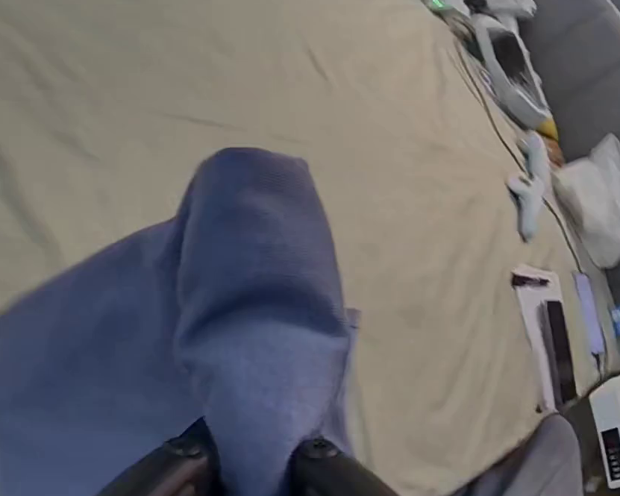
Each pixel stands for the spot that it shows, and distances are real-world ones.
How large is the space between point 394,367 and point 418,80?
478 millimetres

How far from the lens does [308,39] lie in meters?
0.513

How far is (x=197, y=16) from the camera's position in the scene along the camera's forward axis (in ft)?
1.362

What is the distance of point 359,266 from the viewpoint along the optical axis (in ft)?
1.309

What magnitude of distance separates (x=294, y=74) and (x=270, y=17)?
10.5 cm

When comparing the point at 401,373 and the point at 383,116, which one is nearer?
the point at 401,373

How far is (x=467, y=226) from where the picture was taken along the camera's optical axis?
0.548m

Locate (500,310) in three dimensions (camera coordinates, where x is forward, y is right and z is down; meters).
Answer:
(0.520, 0.251, 0.081)

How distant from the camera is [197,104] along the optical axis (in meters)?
0.363

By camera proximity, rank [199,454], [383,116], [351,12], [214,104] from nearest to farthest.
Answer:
[199,454], [214,104], [383,116], [351,12]

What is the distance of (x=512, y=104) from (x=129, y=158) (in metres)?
0.798

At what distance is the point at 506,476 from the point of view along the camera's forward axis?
17.42 inches

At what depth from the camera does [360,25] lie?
2.032 feet

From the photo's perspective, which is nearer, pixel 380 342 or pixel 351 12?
pixel 380 342

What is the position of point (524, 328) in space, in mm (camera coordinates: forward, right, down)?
(542, 302, 111)

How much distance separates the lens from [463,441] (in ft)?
1.303

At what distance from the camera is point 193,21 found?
0.407 m

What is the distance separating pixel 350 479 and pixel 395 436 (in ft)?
0.994

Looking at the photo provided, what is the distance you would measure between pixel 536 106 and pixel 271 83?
664 mm

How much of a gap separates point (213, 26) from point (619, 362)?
0.994 metres

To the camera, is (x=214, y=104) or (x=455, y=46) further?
(x=455, y=46)

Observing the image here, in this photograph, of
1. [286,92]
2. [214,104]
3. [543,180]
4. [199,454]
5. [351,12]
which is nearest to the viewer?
[199,454]

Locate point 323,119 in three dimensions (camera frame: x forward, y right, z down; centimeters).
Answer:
(45.7, 1.7, -14.2)
